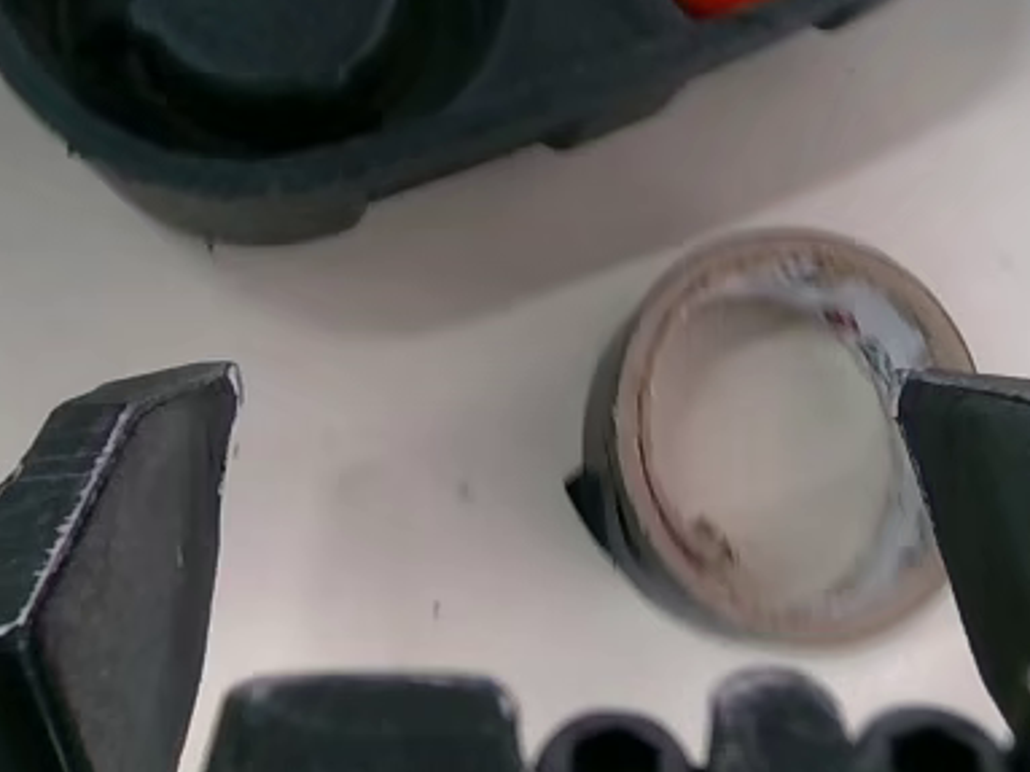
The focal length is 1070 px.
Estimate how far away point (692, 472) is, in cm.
13.3
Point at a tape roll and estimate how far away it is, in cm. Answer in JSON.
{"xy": [818, 281], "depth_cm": 14.1}
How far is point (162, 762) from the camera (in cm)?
7.8
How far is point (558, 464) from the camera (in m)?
0.142
